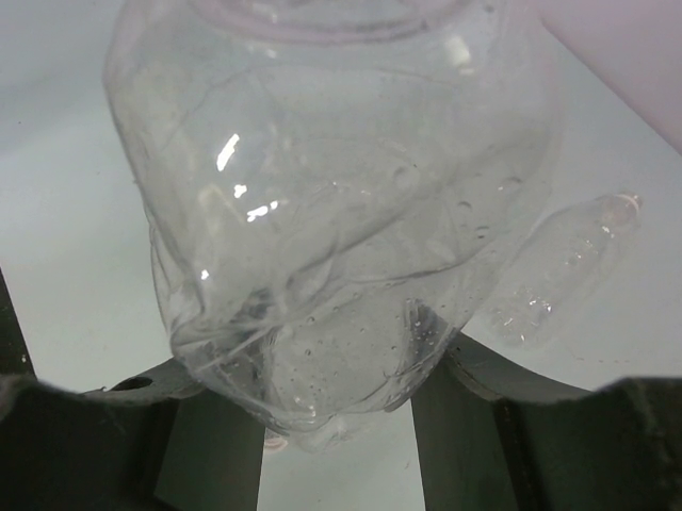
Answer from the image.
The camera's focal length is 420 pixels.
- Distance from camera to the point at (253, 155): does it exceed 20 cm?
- yes
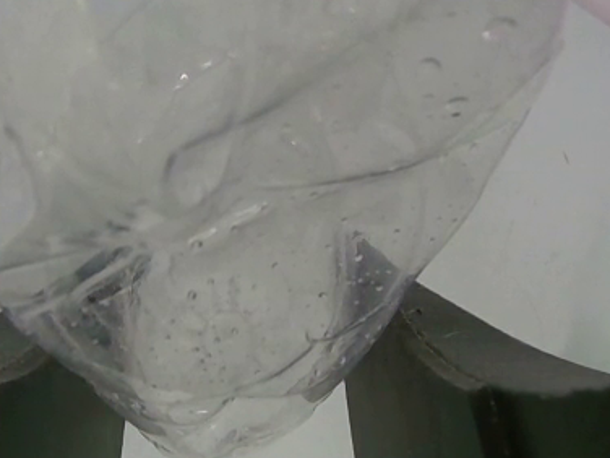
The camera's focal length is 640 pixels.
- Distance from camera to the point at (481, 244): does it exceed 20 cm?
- yes
